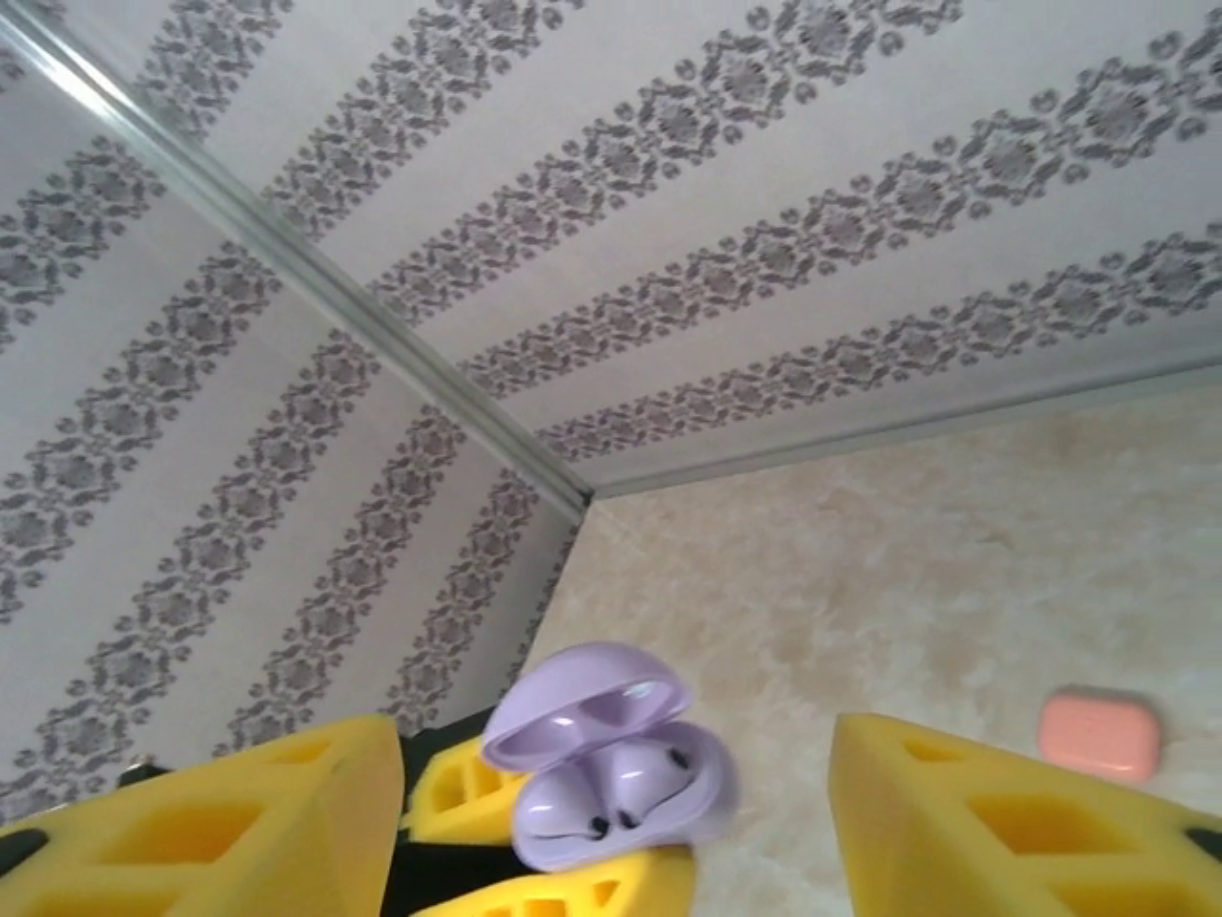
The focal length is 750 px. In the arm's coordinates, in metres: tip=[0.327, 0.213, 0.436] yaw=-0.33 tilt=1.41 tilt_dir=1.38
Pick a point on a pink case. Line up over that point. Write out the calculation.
Pink case: at (1100, 736)
Where the gripper would land: below the picture
Offset right in the picture ≈ 0.020 m
Offset up in the picture ≈ 0.185 m
Picture right, in the arm's axes = (cos(yaw), sin(yaw)) = (cos(-0.33), sin(-0.33)) = (0.946, -0.324)
Picture up, in the arm's axes = (-sin(yaw), cos(yaw)) = (0.324, 0.946)
Move = offset right · picture right + offset up · picture up = 0.020 · (0.946, -0.324) + 0.185 · (0.324, 0.946) = (0.079, 0.169) m
Goal = tip + move = (0.327, 0.213) + (0.079, 0.169) = (0.406, 0.382) m
Distance to move = √(0.079² + 0.169²) = 0.187 m
Lined up before the move (within 0.02 m)? 0.187 ≥ 0.02, so no
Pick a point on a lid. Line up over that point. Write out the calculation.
Lid: at (592, 696)
Where the gripper would land: below the picture
Offset right in the picture ≈ -0.033 m
Offset up in the picture ≈ 0.041 m
Picture right, in the arm's axes = (cos(yaw), sin(yaw)) = (cos(-0.33), sin(-0.33)) = (0.946, -0.324)
Picture up, in the arm's axes = (-sin(yaw), cos(yaw)) = (0.324, 0.946)
Move = offset right · picture right + offset up · picture up = -0.033 · (0.946, -0.324) + 0.041 · (0.324, 0.946) = (-0.018, 0.049) m
Goal = tip + move = (0.327, 0.213) + (-0.018, 0.049) = (0.309, 0.262) m
Distance to move = √((-0.018)² + 0.049²) = 0.052 m
Lined up before the move (within 0.02 m)? 0.052 ≥ 0.02, so no
